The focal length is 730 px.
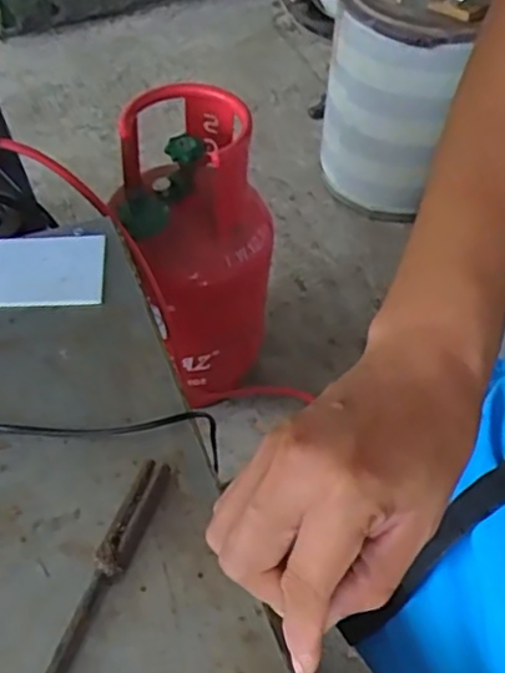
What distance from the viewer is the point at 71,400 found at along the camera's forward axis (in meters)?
0.544

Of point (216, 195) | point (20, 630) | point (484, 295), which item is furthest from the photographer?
point (216, 195)

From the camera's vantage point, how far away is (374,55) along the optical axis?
5.197ft

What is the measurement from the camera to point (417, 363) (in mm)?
327

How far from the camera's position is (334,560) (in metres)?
0.282

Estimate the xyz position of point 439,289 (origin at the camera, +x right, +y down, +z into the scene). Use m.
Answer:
(0.084, -0.020, 0.344)

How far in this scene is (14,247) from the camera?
648 mm

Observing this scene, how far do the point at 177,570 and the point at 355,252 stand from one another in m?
1.369

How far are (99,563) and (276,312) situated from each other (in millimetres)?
1242

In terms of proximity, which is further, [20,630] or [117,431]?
[117,431]

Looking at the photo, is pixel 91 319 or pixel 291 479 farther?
pixel 91 319

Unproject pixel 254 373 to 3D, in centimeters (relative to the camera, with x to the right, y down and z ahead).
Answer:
(0.4, 8.1, 156.7)

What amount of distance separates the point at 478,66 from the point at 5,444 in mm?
380

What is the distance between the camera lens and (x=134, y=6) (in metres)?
2.543

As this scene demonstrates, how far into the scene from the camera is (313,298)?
169.9cm

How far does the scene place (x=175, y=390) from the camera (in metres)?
0.558

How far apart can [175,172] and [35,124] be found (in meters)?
1.131

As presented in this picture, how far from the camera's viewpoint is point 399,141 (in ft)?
5.456

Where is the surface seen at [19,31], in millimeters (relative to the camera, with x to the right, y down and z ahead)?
(-726, -937, 2339)

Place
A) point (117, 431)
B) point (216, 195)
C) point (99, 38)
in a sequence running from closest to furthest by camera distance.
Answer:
point (117, 431) < point (216, 195) < point (99, 38)

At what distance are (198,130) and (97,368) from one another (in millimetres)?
756

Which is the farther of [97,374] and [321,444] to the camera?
[97,374]

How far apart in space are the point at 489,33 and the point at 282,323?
1259mm
